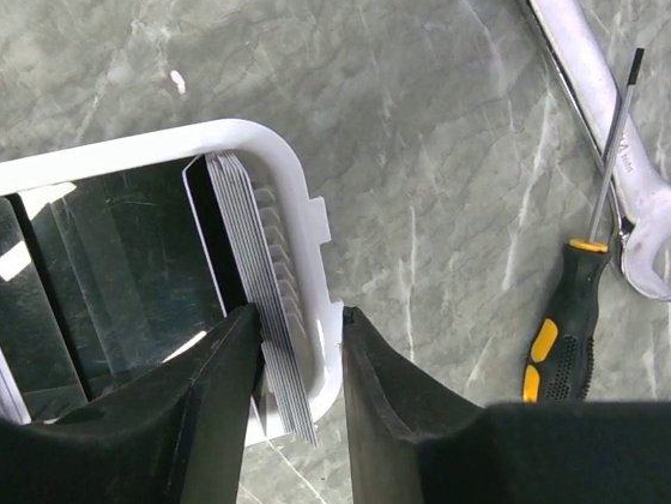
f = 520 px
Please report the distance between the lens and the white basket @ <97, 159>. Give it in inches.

6.5 in

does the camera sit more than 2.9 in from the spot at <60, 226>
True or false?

true

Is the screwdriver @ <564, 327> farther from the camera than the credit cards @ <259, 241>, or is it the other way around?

the screwdriver

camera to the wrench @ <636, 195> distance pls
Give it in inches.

8.6 in

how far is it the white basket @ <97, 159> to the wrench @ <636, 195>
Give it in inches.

8.2 in

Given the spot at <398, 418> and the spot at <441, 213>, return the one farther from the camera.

the spot at <441, 213>

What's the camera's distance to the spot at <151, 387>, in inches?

3.3 in

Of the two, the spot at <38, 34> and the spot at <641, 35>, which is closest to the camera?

the spot at <38, 34>

